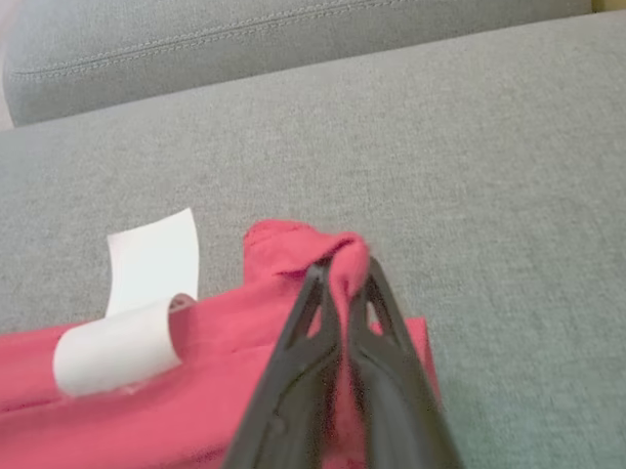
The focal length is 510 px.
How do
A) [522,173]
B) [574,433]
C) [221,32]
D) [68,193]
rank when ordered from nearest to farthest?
1. [574,433]
2. [522,173]
3. [68,193]
4. [221,32]

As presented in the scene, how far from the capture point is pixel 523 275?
7.34 inches

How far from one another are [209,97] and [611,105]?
22.4 centimetres

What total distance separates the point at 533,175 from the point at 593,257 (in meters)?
0.046

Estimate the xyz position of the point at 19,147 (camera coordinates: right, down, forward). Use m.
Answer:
(-0.184, -0.054, 0.325)

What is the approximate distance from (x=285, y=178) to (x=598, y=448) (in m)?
0.167

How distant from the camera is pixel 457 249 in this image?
200 mm

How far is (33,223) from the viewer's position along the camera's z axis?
26.6cm

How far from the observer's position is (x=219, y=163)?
0.870ft

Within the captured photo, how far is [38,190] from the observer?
28.6 centimetres

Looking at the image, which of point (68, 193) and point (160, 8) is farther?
point (160, 8)

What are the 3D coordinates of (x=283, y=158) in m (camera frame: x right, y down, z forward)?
(-0.015, -0.038, 0.256)

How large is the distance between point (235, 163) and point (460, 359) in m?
0.151

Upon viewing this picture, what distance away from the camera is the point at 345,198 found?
0.749 ft

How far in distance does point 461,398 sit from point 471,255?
0.057 m

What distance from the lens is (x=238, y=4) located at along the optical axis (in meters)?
0.425

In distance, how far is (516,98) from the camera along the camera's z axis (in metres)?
0.251

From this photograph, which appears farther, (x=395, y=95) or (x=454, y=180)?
(x=395, y=95)

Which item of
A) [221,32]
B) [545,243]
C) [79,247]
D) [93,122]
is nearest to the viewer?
[545,243]

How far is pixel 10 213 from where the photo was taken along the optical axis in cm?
27.8

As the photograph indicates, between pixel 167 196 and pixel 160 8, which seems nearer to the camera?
pixel 167 196

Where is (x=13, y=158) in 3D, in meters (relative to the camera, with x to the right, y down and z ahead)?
(-0.183, -0.047, 0.317)

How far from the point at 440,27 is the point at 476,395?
331 millimetres
